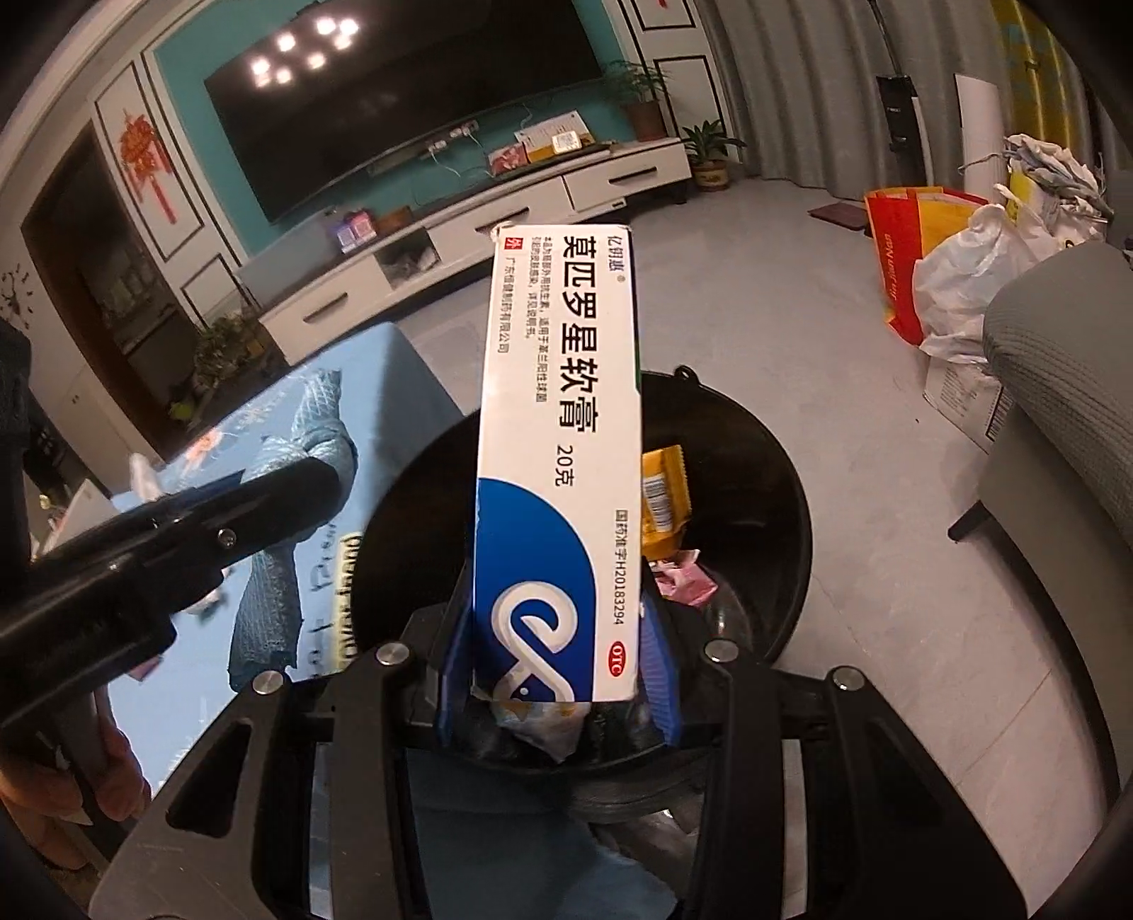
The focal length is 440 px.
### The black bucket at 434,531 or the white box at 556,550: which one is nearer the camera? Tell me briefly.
Going with the white box.

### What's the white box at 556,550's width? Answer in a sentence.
It's about 0.040 m across.

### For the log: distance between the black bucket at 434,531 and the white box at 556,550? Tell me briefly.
Looks like 0.185 m.

